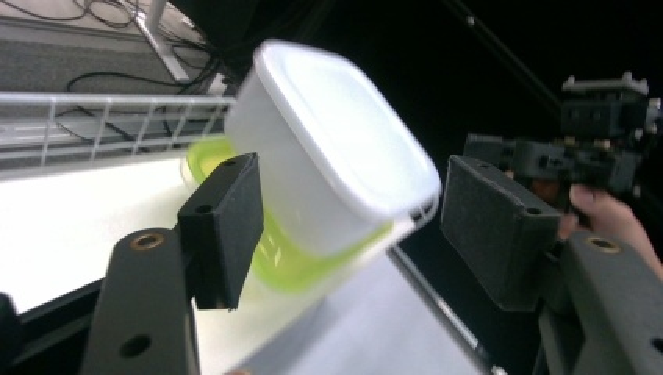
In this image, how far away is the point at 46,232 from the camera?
1.122ft

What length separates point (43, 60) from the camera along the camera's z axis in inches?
45.98

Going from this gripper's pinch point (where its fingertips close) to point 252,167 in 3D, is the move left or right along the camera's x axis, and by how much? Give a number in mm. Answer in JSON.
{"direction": "left", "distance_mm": 29}

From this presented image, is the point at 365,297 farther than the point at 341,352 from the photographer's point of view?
Yes

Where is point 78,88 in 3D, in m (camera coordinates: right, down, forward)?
(-0.891, -0.351, 1.186)

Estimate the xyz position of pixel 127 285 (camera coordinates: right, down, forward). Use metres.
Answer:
(-0.037, 0.018, 0.061)

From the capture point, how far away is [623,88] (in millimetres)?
299

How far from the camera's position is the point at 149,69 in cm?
146.3

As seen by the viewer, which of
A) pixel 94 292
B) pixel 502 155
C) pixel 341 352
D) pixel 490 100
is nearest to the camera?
pixel 94 292

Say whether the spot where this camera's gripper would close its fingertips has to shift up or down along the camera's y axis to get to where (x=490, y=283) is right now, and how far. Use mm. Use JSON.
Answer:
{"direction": "down", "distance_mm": 30}

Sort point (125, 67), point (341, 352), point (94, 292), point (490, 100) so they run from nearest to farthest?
point (94, 292) < point (341, 352) < point (490, 100) < point (125, 67)

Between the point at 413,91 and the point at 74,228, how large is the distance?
104.2cm

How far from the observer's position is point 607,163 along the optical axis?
241 mm

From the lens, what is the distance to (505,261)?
82mm

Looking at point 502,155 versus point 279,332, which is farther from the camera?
point 279,332

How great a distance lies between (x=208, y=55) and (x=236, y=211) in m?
1.896

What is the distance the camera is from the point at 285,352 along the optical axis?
16.78 inches

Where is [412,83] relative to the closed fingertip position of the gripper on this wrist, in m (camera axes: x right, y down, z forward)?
(0.269, -0.351, 1.048)

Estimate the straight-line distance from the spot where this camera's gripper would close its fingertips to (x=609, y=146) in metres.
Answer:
0.290

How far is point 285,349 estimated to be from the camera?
0.429m

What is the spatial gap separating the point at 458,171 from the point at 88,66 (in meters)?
1.574

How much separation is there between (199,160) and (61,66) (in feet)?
4.576

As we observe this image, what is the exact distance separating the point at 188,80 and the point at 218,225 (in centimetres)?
164.3

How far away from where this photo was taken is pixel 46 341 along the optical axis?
0.200 feet

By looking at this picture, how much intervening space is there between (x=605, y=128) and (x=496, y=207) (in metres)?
0.277

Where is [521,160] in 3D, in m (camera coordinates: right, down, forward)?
(0.135, -0.020, 0.239)

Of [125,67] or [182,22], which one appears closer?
[125,67]
